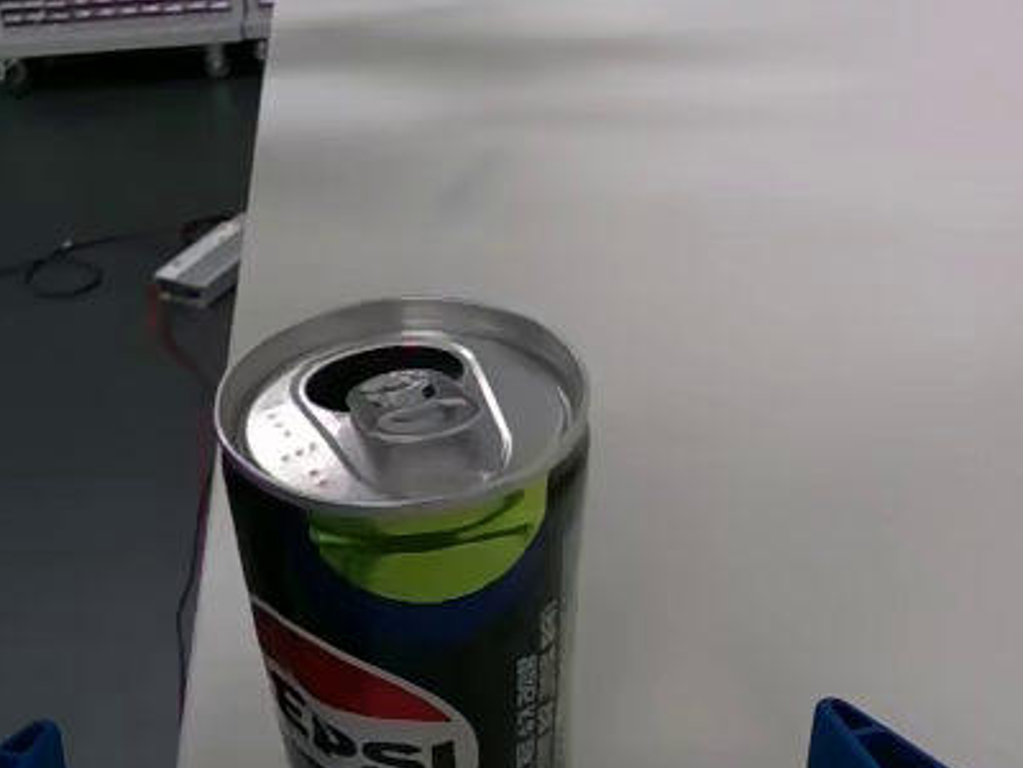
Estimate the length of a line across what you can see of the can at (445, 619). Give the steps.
Physical size ≈ 4.6 cm
Endpoints: (251, 619), (569, 619)
Size in pixels = 569 - 251 = 318 px
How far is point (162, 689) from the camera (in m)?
1.217
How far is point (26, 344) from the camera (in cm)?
191.5
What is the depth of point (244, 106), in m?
3.005
